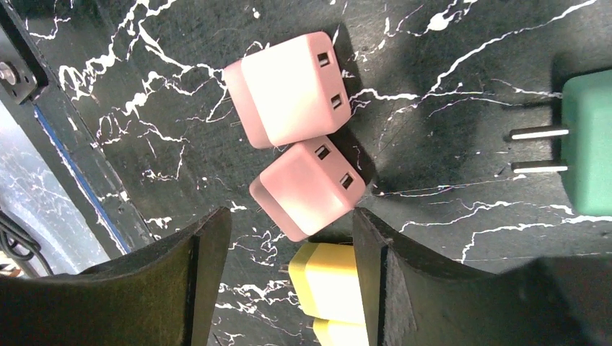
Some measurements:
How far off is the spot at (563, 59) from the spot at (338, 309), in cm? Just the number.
15.2

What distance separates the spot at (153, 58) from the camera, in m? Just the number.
0.192

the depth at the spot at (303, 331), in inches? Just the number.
9.9

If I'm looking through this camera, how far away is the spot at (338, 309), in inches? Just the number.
7.0

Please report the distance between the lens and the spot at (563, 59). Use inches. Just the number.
4.0

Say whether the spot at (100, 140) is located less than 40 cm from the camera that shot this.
Yep.

